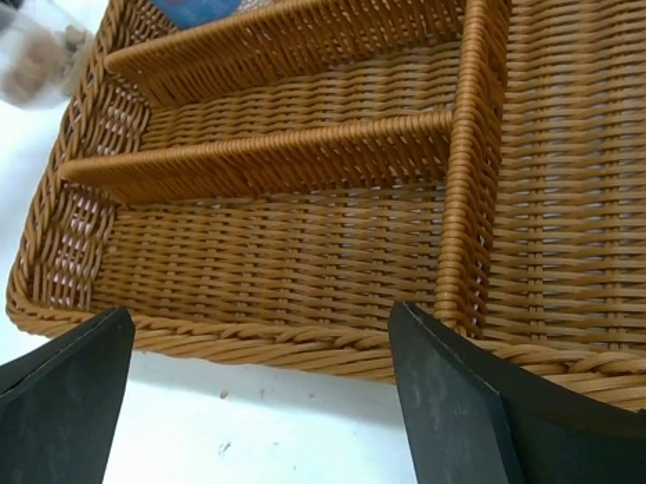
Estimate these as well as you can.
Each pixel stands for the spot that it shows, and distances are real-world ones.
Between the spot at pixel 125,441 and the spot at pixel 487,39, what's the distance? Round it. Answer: roughly 0.28 meters
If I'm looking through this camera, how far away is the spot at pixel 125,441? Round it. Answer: It's roughly 0.31 meters from the lens.
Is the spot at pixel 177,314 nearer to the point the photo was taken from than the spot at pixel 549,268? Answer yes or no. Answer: No
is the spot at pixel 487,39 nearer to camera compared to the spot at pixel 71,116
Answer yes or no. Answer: Yes
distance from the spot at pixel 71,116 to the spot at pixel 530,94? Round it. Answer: Close to 0.28 meters.
